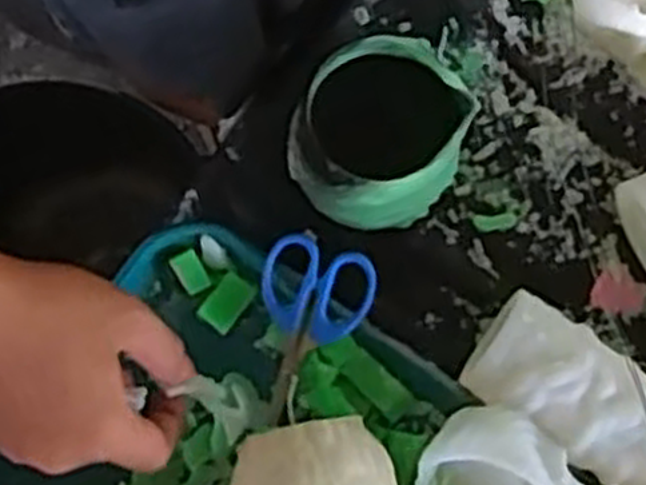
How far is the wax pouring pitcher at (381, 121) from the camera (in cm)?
55.5
